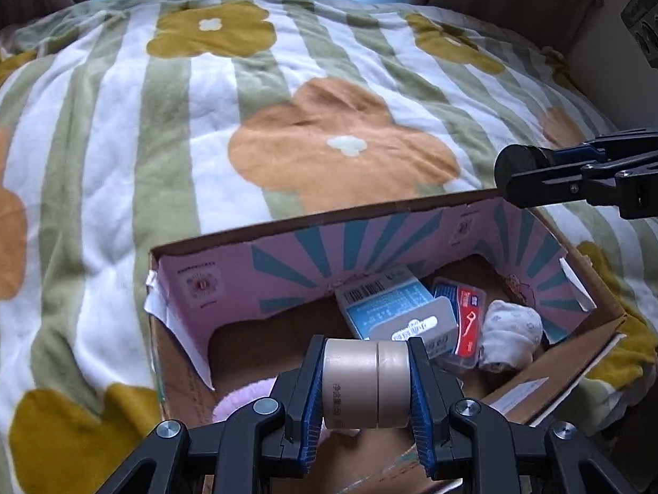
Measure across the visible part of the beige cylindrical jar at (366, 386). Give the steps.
True size ≈ 3.2 cm
Edge pixels: (366, 340), (366, 429)
Size in pixels = 429 - 340 = 89 px
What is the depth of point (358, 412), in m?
0.104
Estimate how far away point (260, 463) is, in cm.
6.4
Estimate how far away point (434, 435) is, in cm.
7.5
